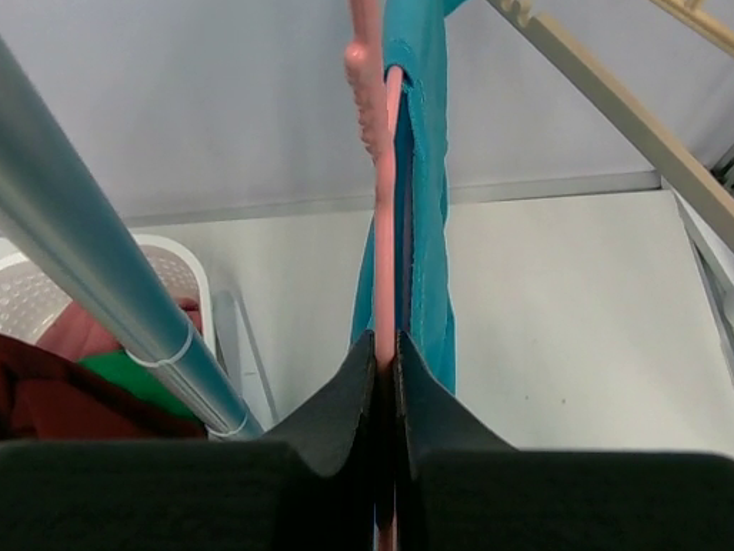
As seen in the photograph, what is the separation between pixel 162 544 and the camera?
32 millimetres

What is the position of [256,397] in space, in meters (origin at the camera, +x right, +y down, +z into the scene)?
(-0.106, 0.117, 0.542)

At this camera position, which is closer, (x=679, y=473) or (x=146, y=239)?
(x=679, y=473)

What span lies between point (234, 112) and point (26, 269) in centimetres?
24.9

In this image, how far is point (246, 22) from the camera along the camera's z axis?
0.416 metres

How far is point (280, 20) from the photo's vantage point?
0.417 metres

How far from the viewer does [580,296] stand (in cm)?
58.2

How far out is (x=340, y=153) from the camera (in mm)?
572

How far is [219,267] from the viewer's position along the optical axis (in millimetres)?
613

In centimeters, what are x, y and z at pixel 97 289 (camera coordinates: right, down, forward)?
(-6.2, 0.3, 13.0)

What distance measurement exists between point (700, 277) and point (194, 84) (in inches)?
21.33

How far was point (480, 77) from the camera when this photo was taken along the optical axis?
48.7 centimetres

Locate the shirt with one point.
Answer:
(423, 184)

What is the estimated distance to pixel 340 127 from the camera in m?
0.534

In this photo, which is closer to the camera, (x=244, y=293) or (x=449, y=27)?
(x=449, y=27)

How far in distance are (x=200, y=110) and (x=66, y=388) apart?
0.253 m

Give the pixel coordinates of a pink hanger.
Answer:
[384, 227]

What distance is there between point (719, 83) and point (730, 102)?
1.69 inches

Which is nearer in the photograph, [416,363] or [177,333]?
[416,363]
